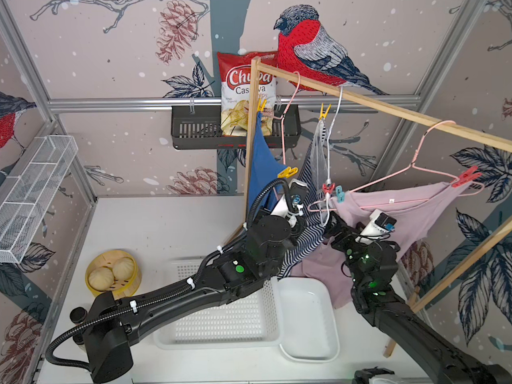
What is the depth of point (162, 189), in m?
1.259
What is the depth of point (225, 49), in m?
0.869
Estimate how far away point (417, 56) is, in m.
0.858
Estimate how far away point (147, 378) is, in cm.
80.8
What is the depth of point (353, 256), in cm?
70.8
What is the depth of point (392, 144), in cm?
107.2
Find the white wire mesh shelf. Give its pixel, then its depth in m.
(5, 238), 0.708 m
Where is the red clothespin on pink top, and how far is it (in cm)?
(470, 174), 63.9 cm
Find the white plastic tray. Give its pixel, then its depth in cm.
(306, 328), 87.9 cm
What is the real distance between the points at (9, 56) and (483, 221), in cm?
134.2
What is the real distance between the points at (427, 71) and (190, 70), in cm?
72.2
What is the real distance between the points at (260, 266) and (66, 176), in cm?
91.6
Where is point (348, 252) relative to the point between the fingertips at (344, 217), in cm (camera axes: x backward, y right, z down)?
9.0, -3.1, 8.7
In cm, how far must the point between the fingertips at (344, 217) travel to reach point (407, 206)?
15.2
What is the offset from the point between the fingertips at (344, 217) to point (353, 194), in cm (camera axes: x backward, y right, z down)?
14.4, -4.3, -5.2
